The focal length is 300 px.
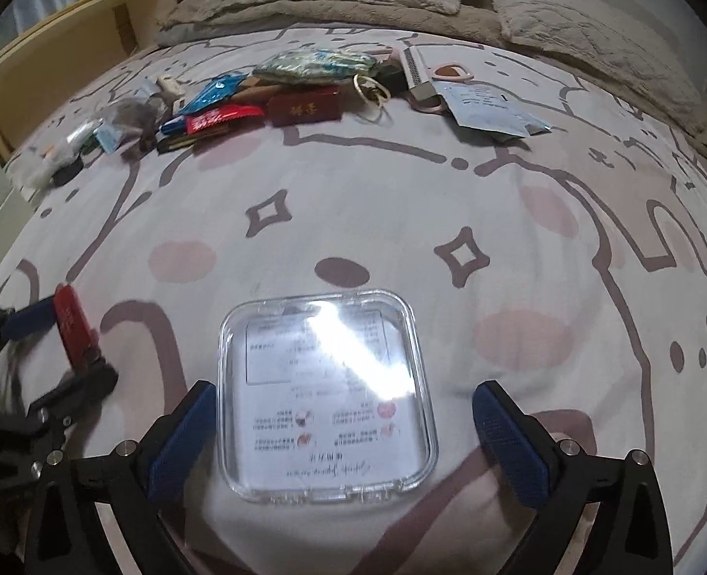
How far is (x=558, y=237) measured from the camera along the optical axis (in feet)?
0.456

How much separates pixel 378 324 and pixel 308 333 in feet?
0.088

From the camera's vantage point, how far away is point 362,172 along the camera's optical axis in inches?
6.56

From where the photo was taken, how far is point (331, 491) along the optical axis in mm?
79

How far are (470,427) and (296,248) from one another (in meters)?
0.104

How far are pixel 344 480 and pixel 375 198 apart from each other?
0.432 ft

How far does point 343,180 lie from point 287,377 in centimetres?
11.3

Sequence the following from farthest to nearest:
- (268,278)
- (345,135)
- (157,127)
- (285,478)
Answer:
(157,127) > (345,135) > (268,278) > (285,478)

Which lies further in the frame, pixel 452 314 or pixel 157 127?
pixel 157 127

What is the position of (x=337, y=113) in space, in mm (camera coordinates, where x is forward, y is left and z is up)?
(202, 11, 134)

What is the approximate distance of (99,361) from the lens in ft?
0.332

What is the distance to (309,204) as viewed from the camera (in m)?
0.151

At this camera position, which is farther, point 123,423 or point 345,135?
point 345,135

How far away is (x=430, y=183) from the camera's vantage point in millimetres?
161

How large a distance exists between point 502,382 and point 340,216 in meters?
0.106

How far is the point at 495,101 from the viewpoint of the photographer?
0.193 meters

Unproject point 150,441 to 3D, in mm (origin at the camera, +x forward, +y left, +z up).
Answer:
(61, 57, -43)

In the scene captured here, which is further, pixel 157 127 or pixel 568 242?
pixel 157 127

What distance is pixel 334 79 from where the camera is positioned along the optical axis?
187 mm

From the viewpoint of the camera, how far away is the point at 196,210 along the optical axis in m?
0.155

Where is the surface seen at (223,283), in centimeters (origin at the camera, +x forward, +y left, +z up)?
(12.5, 5.8, 0.2)

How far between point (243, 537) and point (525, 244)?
17.8 centimetres

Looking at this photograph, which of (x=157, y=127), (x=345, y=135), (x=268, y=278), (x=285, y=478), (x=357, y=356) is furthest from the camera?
(x=157, y=127)
